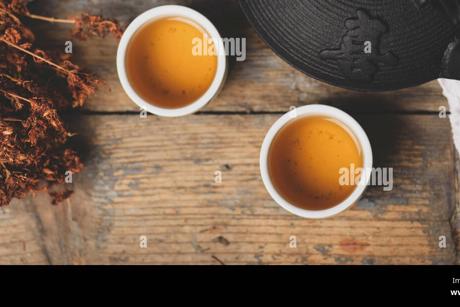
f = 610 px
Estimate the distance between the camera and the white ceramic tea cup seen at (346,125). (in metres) 0.390 m
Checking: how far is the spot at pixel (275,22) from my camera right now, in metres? 0.344 m
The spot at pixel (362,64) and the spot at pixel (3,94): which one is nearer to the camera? the spot at pixel (362,64)
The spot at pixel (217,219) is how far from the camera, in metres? 0.426 m
